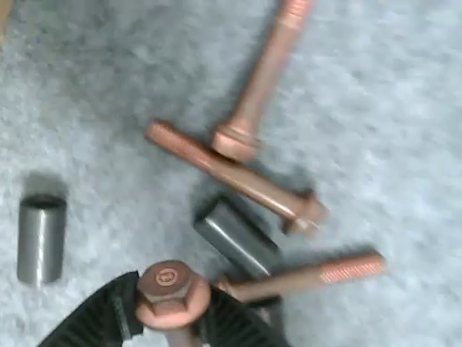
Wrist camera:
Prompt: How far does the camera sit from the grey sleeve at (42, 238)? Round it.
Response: 6 inches.

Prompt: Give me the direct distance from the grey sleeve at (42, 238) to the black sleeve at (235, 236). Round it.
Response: 3 inches.

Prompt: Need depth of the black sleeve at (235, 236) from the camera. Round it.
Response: 6 inches.

